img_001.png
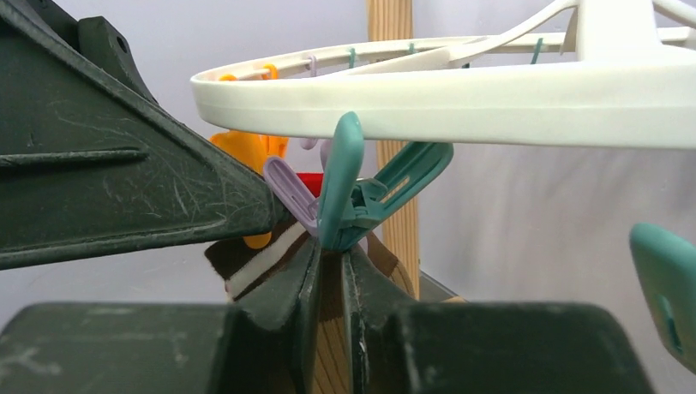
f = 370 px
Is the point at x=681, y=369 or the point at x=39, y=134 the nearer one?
The point at x=39, y=134.
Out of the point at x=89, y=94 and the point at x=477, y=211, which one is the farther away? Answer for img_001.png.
The point at x=477, y=211.
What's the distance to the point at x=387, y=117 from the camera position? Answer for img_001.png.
0.096 m.
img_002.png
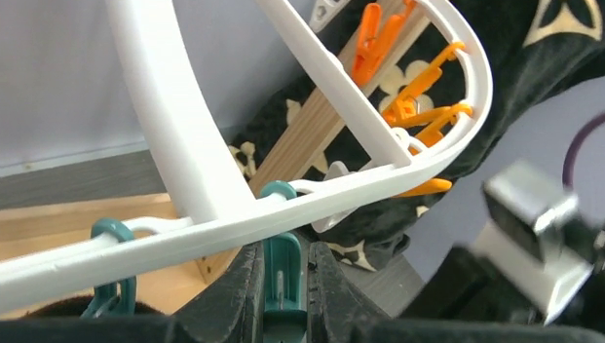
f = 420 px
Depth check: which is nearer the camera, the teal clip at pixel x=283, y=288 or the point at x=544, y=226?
The teal clip at pixel x=283, y=288.
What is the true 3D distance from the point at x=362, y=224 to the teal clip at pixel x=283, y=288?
0.630 m.
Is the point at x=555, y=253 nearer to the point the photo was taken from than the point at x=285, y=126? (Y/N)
Y.
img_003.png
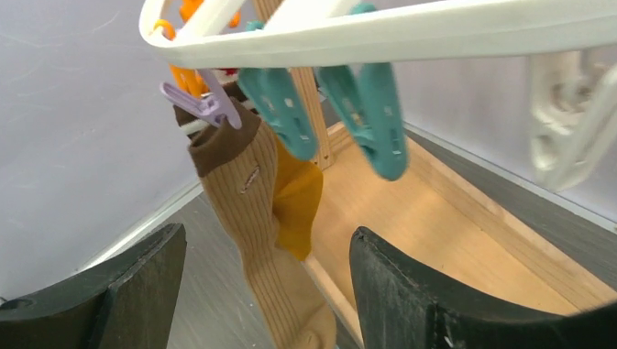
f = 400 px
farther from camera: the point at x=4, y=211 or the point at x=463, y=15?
The point at x=4, y=211.
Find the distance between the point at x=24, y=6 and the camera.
0.478 m.
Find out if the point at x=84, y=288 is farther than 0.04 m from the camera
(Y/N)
Y.
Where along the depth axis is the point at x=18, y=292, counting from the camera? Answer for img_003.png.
0.658 m.
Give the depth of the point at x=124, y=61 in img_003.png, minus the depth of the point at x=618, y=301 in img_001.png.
0.133 m.
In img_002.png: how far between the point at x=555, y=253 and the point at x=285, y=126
0.619 m.
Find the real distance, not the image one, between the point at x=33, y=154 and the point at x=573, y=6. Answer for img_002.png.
0.777 m.
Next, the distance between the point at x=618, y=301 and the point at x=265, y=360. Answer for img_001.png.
0.542 m.
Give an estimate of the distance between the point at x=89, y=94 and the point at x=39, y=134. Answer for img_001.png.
0.014 m.
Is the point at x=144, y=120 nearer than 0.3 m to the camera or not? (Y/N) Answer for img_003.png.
N.
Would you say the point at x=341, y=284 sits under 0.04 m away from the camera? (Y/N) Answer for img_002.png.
N.
